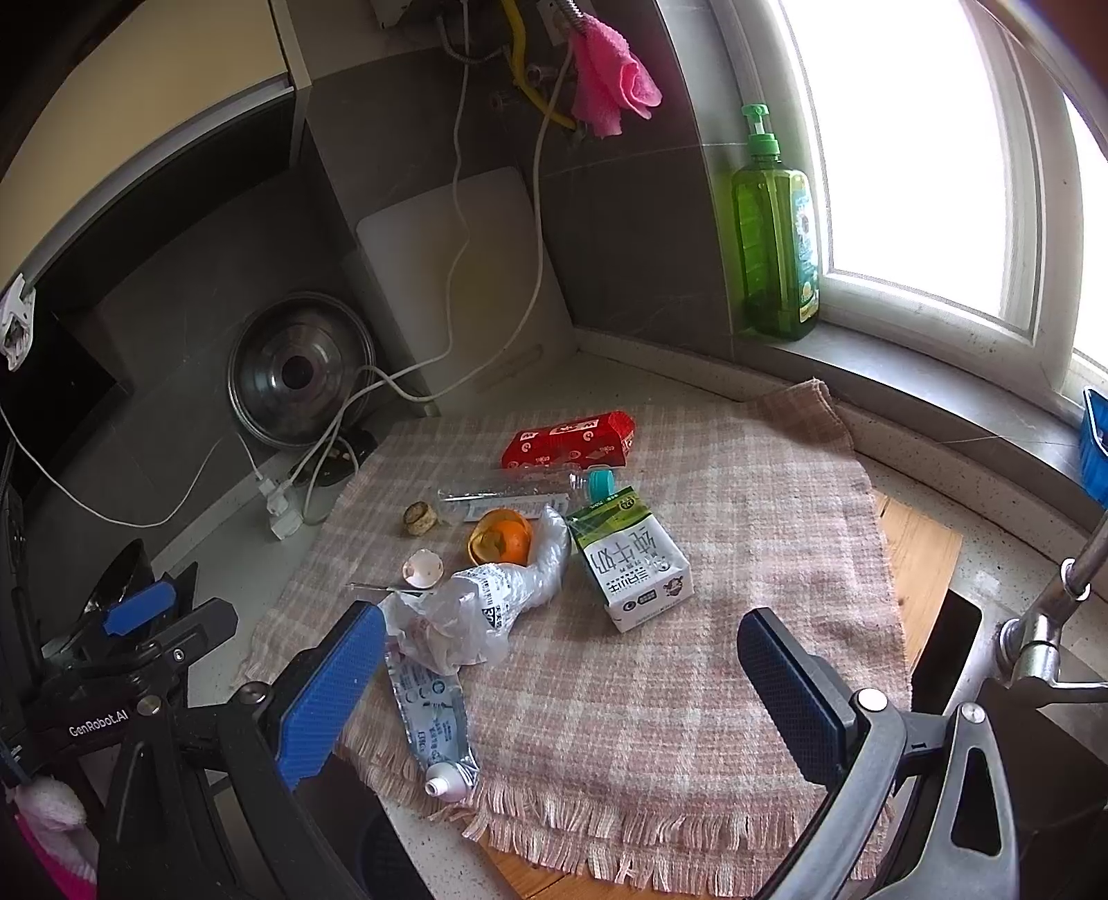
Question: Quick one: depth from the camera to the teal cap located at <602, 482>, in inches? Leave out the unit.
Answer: 16.0

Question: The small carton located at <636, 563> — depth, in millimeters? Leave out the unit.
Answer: 305

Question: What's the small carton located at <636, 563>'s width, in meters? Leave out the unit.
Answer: 0.065

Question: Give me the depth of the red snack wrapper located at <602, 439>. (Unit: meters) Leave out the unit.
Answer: 0.430

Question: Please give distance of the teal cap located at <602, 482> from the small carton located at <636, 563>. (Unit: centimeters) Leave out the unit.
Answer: 11.8

